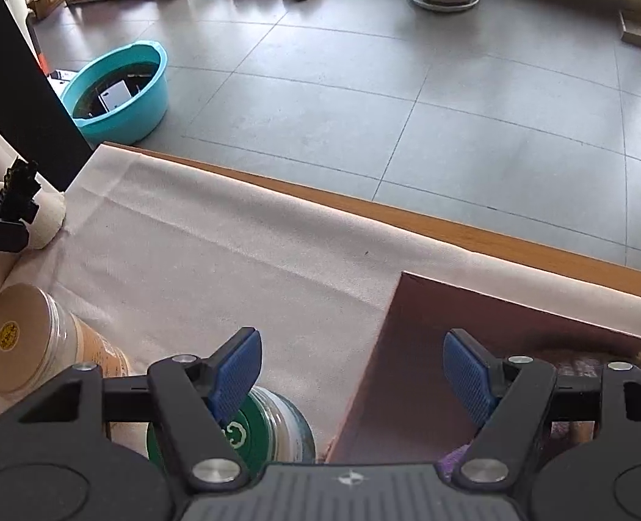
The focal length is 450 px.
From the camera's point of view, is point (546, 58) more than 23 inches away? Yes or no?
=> Yes.
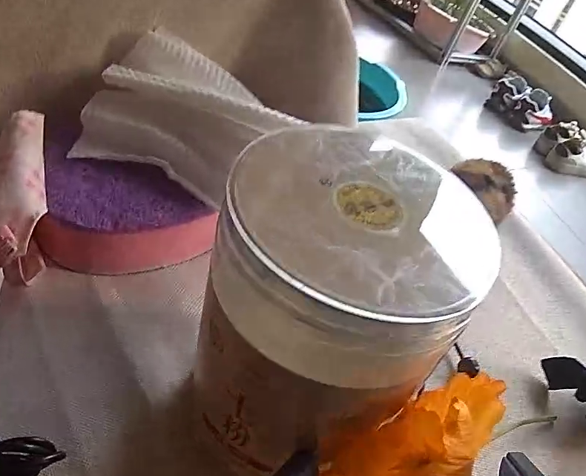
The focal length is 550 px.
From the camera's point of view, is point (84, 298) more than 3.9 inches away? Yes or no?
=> Yes.
